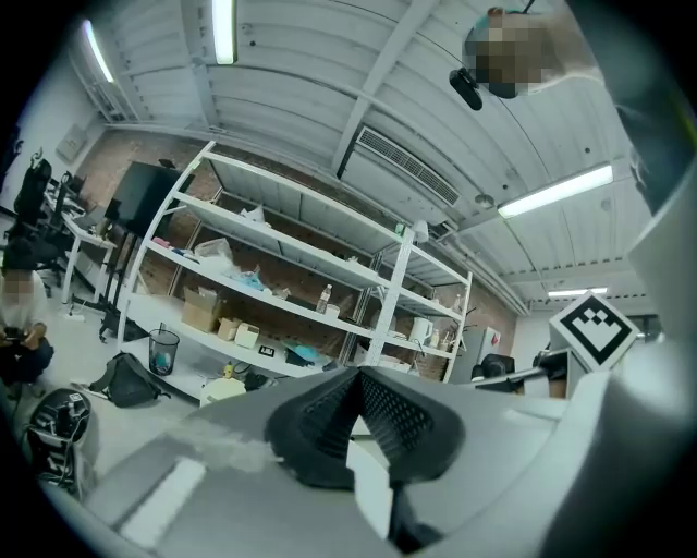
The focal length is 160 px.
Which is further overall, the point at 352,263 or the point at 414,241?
the point at 414,241

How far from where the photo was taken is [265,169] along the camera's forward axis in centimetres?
162.4

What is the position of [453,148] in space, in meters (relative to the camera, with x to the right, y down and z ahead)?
(0.999, -1.319, 1.198)

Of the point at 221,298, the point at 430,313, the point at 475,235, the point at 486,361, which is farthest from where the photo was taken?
the point at 475,235

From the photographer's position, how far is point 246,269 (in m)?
1.483

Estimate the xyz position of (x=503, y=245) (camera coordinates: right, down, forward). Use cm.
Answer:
(240.7, -58.4, 203.1)

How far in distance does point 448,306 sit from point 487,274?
101.0cm

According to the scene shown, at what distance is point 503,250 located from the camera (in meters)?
2.110

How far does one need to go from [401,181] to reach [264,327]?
203.6 centimetres

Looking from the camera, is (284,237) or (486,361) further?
(486,361)

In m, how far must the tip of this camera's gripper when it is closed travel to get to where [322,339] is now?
1.670

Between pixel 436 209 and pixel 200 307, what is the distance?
7.744ft

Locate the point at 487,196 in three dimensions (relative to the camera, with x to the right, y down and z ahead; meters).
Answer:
(1.250, -0.794, 1.163)

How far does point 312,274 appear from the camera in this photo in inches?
66.38

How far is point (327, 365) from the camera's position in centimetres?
121.1

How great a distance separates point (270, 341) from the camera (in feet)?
4.387

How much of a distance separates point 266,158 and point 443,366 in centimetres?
383.2

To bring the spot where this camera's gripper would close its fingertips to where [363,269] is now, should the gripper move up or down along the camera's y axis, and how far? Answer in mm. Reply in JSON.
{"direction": "up", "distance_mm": 147}

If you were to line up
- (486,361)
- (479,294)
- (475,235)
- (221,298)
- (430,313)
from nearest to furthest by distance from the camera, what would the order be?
(221,298)
(486,361)
(430,313)
(475,235)
(479,294)

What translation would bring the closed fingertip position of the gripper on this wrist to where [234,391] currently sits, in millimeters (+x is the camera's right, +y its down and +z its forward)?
(-696, 590, 627)

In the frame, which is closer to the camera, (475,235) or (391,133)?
(391,133)

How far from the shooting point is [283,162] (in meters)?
1.671

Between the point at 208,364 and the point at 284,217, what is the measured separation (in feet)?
5.268

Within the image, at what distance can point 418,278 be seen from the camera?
6.766ft

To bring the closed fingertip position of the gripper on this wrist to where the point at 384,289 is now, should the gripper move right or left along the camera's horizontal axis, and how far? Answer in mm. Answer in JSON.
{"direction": "right", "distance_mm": 301}

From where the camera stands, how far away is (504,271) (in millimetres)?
2590

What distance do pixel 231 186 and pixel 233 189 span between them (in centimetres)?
3.5
